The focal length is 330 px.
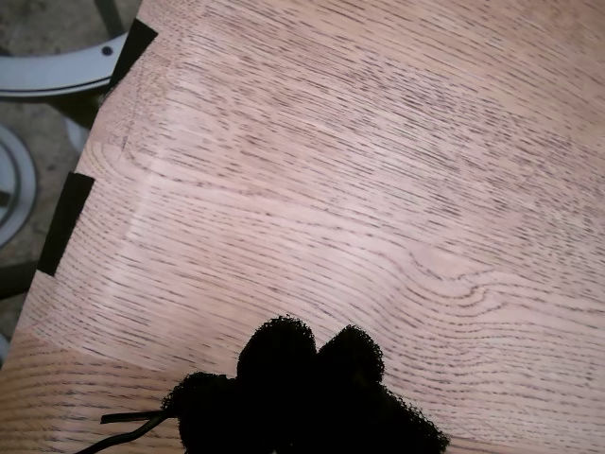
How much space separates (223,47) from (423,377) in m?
0.157

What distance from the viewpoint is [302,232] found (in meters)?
0.131

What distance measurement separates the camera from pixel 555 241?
151mm

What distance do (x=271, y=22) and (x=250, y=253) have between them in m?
0.095

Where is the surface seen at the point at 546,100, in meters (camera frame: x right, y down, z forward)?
(0.115, -0.058, 0.154)

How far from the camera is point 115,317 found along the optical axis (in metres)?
0.116

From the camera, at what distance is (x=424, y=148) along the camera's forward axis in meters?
0.143

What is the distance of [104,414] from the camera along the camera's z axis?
11.4 cm

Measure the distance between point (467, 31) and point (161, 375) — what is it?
0.192m

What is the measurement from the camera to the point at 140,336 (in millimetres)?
117

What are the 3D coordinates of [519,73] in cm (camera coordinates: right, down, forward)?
(10.1, -7.0, 15.3)

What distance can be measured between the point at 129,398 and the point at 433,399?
0.118 metres

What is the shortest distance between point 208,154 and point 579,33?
7.50 inches

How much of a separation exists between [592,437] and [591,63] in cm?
18.0

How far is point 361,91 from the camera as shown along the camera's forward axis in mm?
139

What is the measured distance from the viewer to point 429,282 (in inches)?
5.50

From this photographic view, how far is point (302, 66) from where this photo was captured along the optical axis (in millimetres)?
136

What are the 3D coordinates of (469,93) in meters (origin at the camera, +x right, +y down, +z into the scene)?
(0.075, -0.059, 0.148)
